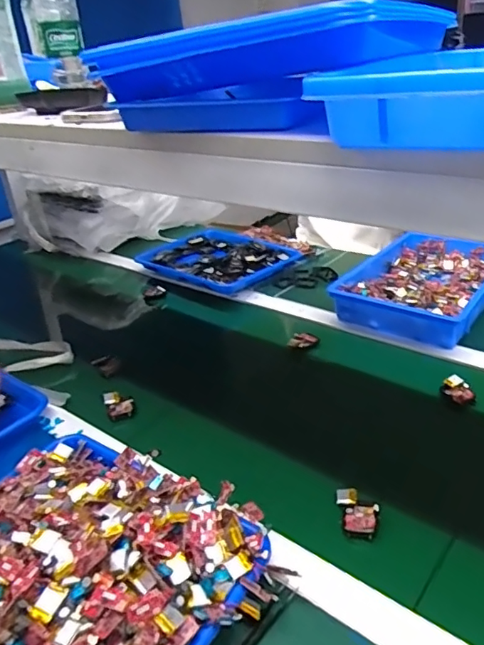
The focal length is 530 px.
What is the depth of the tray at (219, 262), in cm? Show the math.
Opposite edges: (136, 262), (302, 255)
Actual span: about 39.0 cm
Apparent span = sqrt((302 - 136)^2 + (262 - 255)^2) = 166 px
Depth = focal length * actual span / apparent span = 530 * 39.0 / 166 = 124.5 cm
